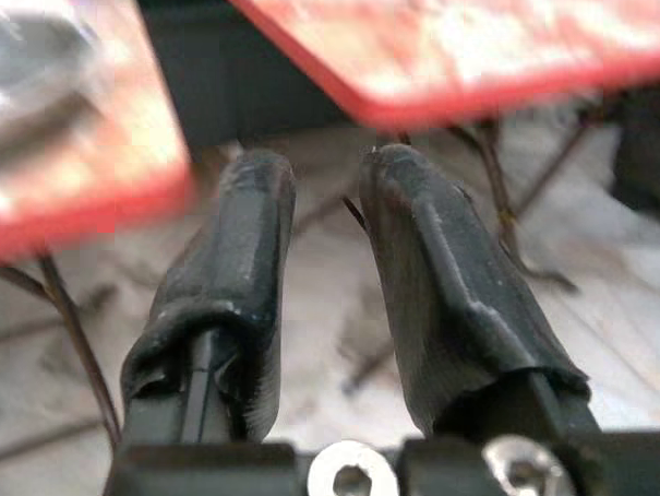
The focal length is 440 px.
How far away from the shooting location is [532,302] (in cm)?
7.2

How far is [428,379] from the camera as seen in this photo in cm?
7.3

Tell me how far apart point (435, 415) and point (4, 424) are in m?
0.980

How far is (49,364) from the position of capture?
832 millimetres

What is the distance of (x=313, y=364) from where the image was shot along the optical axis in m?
0.864

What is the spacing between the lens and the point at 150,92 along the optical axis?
25.9 cm

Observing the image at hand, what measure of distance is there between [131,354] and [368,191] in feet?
0.180

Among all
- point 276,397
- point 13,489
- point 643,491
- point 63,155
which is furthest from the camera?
point 13,489

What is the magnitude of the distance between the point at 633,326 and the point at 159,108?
99.7cm

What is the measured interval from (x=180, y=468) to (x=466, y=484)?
37 mm

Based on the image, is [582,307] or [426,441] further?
[582,307]

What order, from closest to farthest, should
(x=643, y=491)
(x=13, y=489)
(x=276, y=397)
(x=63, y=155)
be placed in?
(x=643, y=491) < (x=276, y=397) < (x=63, y=155) < (x=13, y=489)

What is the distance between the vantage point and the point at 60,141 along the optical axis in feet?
0.723

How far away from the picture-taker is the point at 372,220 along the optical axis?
0.093 meters

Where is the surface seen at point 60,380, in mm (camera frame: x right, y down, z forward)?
(-512, 252, 817)

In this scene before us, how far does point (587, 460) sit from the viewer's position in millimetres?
58

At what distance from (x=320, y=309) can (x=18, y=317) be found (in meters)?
0.619

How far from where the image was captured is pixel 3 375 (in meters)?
0.820

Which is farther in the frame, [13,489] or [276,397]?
[13,489]

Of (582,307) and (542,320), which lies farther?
(582,307)

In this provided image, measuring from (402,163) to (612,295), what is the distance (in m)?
1.050

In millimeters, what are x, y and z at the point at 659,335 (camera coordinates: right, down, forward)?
(663, 177, 886)

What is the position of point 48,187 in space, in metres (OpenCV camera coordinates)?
(-0.131, -0.028, 0.200)
